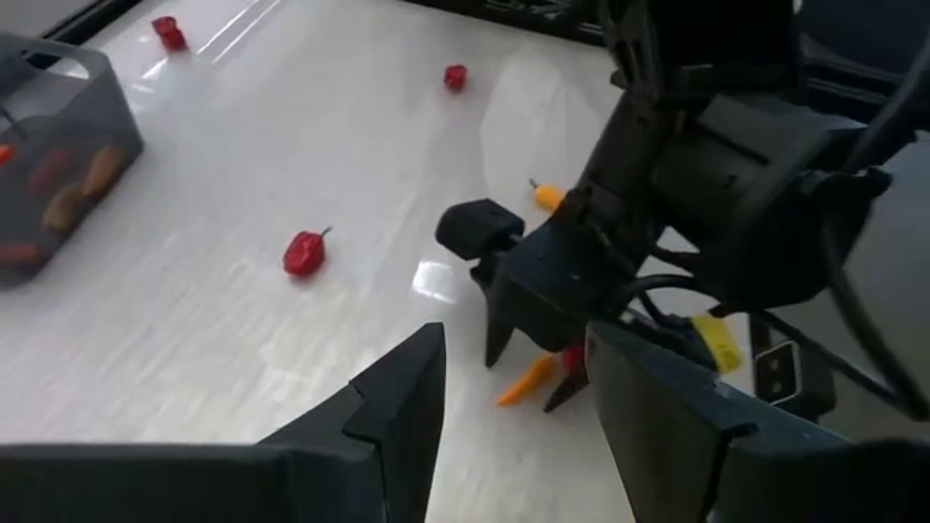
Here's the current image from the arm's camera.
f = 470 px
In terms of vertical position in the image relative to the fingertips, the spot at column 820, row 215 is further up.
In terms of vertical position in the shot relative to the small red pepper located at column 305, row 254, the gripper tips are further down.
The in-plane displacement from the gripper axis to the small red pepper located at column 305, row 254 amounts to 0.136 m to the left and 0.060 m down.
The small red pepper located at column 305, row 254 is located 0.288 m from the end effector's fingertips.
